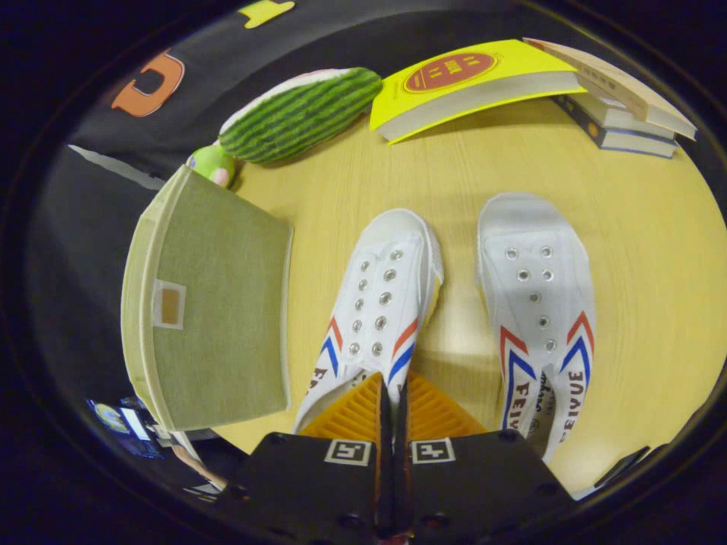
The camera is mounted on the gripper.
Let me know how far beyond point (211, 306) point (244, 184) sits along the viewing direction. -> Approximately 0.219 m.
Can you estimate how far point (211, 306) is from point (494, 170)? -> Approximately 0.318 m.
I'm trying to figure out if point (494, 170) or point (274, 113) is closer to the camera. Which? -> Point (494, 170).
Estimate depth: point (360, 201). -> Approximately 0.264 m.
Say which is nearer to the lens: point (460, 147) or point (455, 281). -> Point (455, 281).
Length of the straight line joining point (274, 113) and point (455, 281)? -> Approximately 0.342 m.
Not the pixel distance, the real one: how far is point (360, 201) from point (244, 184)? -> Approximately 0.306 m.
